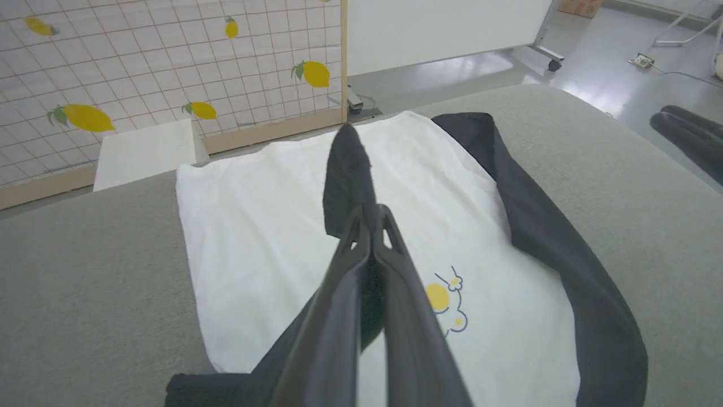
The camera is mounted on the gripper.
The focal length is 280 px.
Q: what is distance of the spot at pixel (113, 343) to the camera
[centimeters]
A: about 21.9 centimeters
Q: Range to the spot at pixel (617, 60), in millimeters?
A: about 1564 millimeters
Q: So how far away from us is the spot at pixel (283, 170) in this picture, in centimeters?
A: about 35.6 centimeters
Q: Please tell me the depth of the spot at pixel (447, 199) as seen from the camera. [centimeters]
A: about 33.2 centimeters
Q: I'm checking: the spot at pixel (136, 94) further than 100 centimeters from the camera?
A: no
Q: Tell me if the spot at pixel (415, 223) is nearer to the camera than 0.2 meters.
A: no
